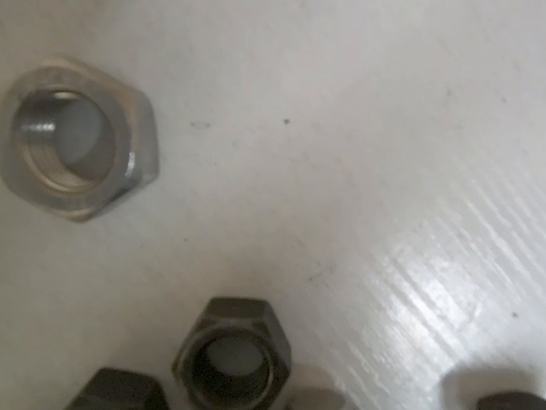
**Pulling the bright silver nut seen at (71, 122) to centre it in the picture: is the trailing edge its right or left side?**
left

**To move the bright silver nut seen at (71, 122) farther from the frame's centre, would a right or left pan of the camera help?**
right

